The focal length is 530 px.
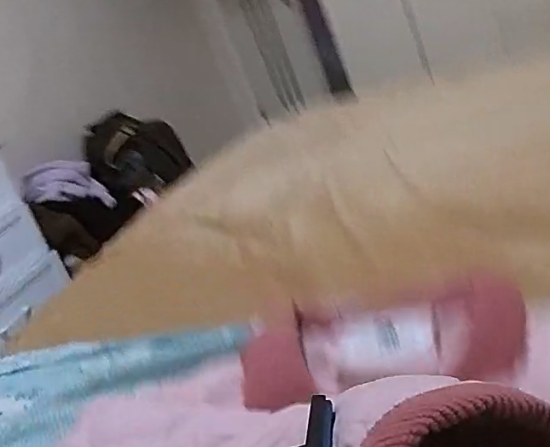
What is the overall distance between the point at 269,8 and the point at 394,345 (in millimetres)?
2806

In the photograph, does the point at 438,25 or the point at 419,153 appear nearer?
the point at 419,153

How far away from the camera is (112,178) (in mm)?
2129

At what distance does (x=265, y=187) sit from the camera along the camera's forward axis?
3.404 feet

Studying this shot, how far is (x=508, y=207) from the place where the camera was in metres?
0.586

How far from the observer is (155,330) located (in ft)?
2.146

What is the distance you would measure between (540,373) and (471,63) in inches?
89.76

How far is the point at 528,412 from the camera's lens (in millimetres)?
87

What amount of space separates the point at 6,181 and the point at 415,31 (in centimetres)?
188.1

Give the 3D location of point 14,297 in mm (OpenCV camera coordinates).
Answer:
(-854, 214, 1536)

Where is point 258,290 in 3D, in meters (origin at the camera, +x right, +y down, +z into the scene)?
(-0.020, 0.082, 0.641)

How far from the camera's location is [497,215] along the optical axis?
1.906ft

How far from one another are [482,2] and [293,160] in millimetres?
1598

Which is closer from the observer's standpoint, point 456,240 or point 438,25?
point 456,240

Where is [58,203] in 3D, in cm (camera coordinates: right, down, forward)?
(-76.9, -8.5, 174.3)

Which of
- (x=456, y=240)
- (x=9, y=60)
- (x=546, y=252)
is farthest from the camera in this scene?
(x=9, y=60)

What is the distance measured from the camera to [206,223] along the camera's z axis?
973 millimetres

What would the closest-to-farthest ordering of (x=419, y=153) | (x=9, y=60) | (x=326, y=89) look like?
(x=419, y=153), (x=9, y=60), (x=326, y=89)

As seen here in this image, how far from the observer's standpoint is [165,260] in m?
0.880

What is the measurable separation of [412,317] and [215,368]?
0.185 m

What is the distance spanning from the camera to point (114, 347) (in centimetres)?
64.1

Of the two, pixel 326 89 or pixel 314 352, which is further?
pixel 326 89

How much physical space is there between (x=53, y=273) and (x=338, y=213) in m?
1.253
